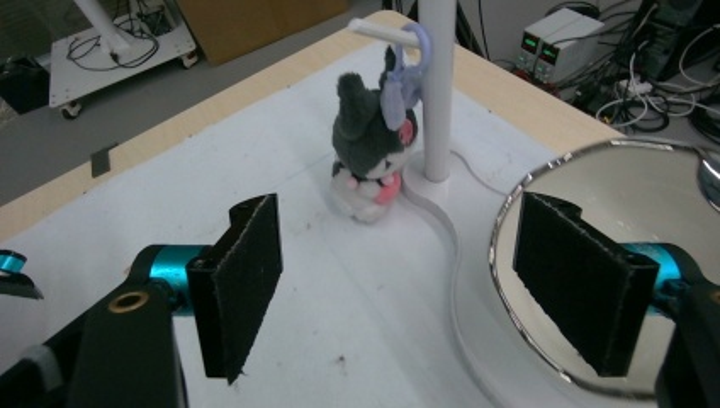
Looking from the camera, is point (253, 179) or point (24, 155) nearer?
point (253, 179)

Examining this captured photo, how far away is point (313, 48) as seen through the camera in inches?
20.13

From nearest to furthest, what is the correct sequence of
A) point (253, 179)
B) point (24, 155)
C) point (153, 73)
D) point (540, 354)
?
1. point (540, 354)
2. point (253, 179)
3. point (24, 155)
4. point (153, 73)

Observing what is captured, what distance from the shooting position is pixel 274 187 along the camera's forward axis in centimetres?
34.7

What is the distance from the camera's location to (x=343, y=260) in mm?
289

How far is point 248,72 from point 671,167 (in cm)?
172.3

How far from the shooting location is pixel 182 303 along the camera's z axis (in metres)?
0.069

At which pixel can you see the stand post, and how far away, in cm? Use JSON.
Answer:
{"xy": [437, 94], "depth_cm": 23.5}

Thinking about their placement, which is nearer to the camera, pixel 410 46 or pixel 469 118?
pixel 410 46

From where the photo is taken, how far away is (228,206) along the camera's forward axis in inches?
13.50

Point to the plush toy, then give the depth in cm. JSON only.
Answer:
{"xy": [365, 170], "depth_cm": 25.6}

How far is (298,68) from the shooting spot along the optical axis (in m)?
0.486

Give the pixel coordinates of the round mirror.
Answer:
(608, 194)

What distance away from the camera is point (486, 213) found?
281 mm

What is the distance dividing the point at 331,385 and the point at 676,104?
4.666ft

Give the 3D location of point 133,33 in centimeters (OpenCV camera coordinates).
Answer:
(-114.6, -87.3, 185.9)

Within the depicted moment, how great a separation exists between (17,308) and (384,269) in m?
0.319

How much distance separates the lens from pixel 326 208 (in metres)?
0.322

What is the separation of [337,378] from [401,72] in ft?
0.655

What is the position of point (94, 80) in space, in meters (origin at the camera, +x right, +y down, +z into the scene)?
(-1.199, -0.563, 1.658)
